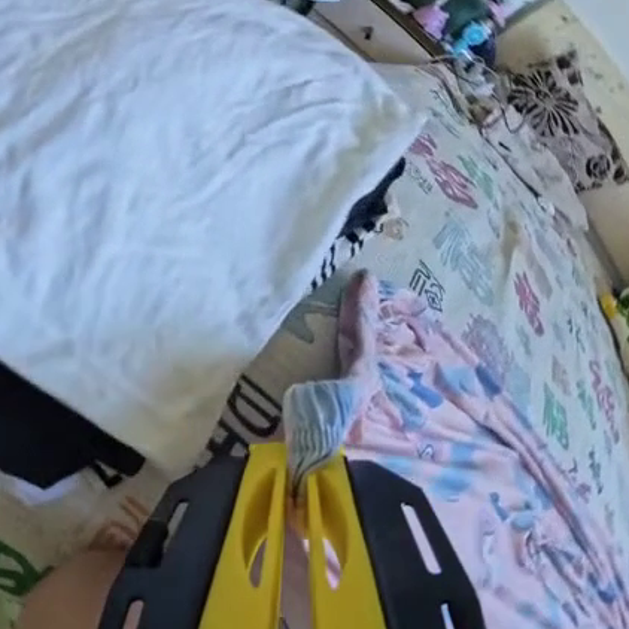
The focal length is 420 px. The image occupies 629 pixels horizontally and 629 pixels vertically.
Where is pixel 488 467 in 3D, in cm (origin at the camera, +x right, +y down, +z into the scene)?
(21.5, 17.6, 46.1)

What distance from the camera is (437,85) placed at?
1376 mm

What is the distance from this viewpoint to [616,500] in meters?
0.77

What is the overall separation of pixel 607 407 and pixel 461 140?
85.2 centimetres

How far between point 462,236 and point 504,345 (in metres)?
0.22

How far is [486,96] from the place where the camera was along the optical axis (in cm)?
163.8

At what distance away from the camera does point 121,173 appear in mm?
164

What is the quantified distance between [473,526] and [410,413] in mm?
153

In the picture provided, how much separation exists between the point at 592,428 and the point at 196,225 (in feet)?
3.16

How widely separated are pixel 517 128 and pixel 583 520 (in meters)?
1.60

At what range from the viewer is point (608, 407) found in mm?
999

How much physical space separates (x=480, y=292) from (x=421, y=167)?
282mm

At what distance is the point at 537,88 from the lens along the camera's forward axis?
5.682 ft

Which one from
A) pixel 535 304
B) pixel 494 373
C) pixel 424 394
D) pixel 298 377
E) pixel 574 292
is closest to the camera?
pixel 298 377

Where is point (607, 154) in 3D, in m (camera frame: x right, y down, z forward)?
(1.420, -0.889, 1.772)

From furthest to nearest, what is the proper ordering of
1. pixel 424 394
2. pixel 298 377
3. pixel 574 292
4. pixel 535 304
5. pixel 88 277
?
pixel 574 292 → pixel 535 304 → pixel 424 394 → pixel 298 377 → pixel 88 277

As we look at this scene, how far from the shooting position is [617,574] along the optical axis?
2.007 feet

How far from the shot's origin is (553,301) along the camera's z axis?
1001 mm

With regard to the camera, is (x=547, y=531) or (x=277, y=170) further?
(x=547, y=531)

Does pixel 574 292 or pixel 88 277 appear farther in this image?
pixel 574 292

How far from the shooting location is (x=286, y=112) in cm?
23.4

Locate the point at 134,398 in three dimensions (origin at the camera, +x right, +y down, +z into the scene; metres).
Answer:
(-0.076, 0.033, 0.165)

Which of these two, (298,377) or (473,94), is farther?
(473,94)
